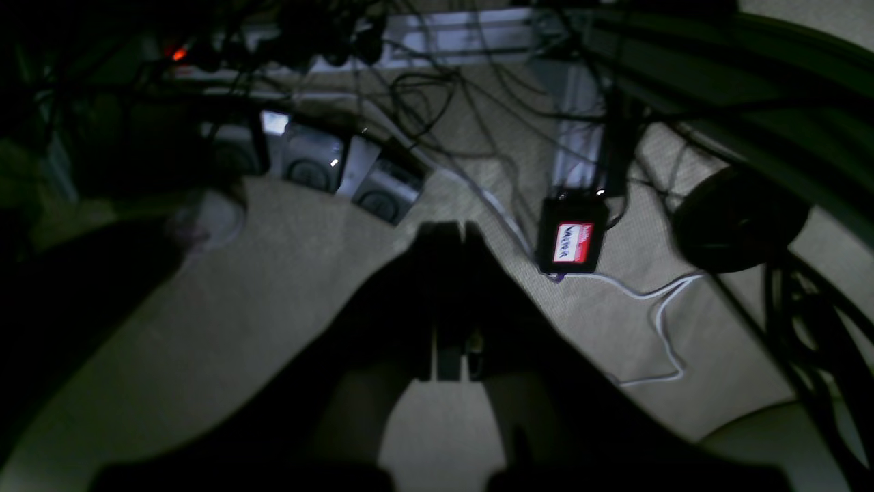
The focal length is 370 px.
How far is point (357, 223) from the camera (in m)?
0.70
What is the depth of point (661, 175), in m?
0.66
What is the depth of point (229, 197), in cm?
65.0
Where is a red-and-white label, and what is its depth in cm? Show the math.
Location: (571, 236)
Opposite edges: (555, 240), (589, 244)
Span in the image = sqrt((589 - 555)**2 + (244 - 240)**2) = 34 px
Physical span ~ 5.9 cm
Distance from the camera = focal length * physical span / span in the image = 370 * 5.9 / 34 = 64.2 cm
